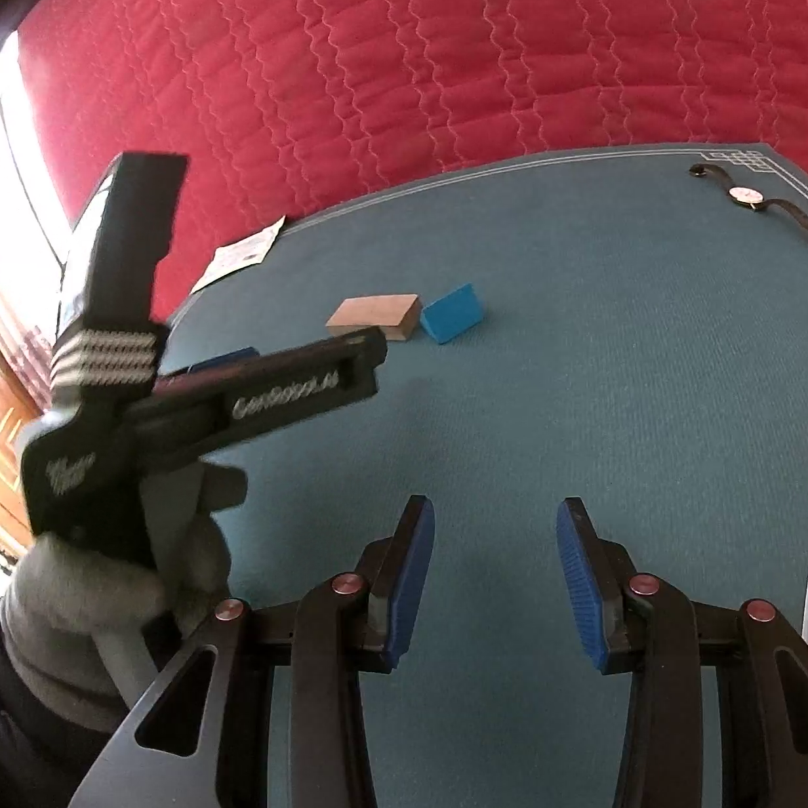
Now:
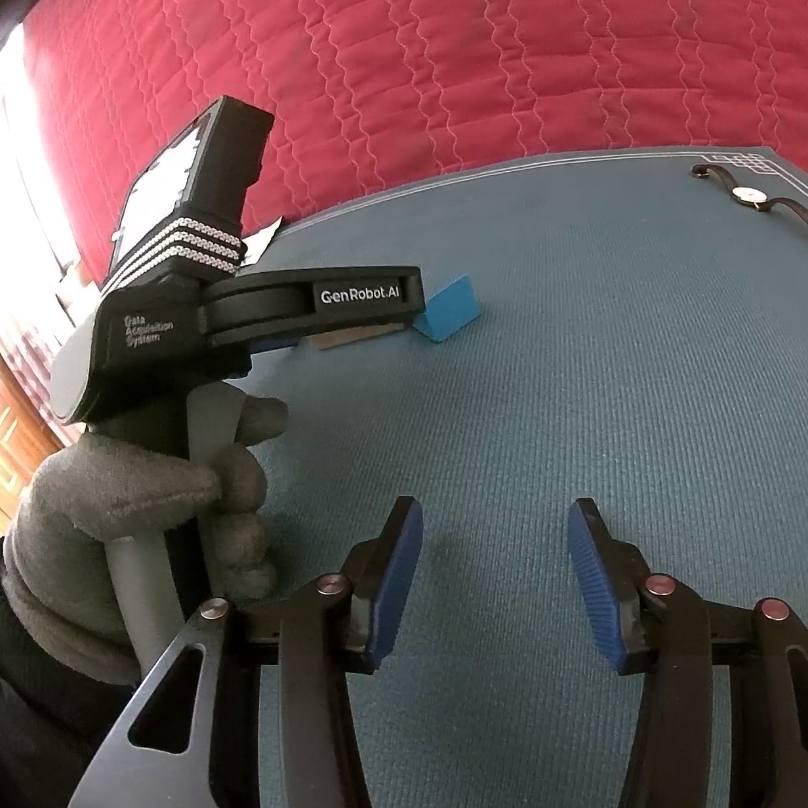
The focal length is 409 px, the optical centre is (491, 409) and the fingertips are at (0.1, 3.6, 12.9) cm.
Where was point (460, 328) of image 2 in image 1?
[465, 330]
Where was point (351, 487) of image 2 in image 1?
[365, 486]
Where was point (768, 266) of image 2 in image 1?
[762, 268]
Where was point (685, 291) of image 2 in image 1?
[682, 293]
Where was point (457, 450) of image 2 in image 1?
[463, 450]
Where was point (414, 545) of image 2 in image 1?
[427, 544]
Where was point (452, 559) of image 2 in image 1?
[458, 556]
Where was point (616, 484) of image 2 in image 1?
[613, 480]
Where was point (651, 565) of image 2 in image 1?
[638, 563]
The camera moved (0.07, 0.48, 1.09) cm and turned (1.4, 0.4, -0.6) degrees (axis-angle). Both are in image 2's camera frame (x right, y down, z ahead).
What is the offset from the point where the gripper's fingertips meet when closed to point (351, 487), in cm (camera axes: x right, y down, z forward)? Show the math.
In image 1: (365, 486)
Lens distortion: small
Without the rotation = (365, 486) rotated by (-1.4, -0.4, 0.6) degrees = (360, 495)
Shift in x = 360 − 351 = 9 px, too small to triangulate
Depth by eye ≈ 16.2 cm
Right of the camera ≈ -5.8 cm
Down from the camera ≈ 3.3 cm
Offset = (right, down, depth) − fingertips = (-5.8, 3.3, 16.2) − (0.1, 3.6, 12.9) = (-5.9, -0.3, 3.3) cm
Between the fingers? no
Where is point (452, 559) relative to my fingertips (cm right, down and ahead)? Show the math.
In image 1: (458, 556)
Lens distortion: small
Without the rotation = (458, 556) rotated by (-1.4, -0.4, 0.6) degrees = (453, 567)
Shift in y = 567 − 559 = 8 px, too small to triangulate
Depth by eye ≈ 13.2 cm
Right of the camera ≈ -1.3 cm
Down from the camera ≈ 5.1 cm
Offset = (right, down, depth) − fingertips = (-1.3, 5.1, 13.2) − (0.1, 3.6, 12.9) = (-1.4, 1.5, 0.3) cm
Between the fingers? maybe
